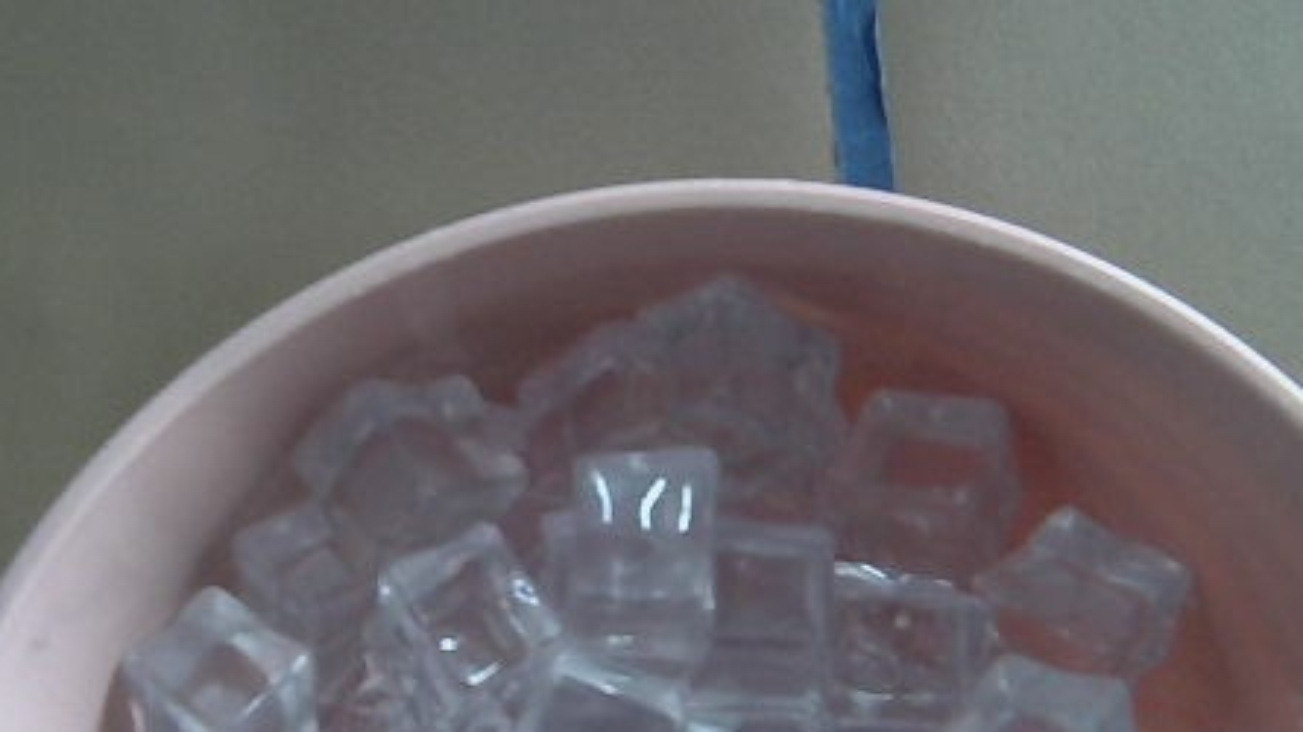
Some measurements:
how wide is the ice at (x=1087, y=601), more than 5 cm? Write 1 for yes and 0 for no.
0
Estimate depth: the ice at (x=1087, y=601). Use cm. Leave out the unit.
20.4
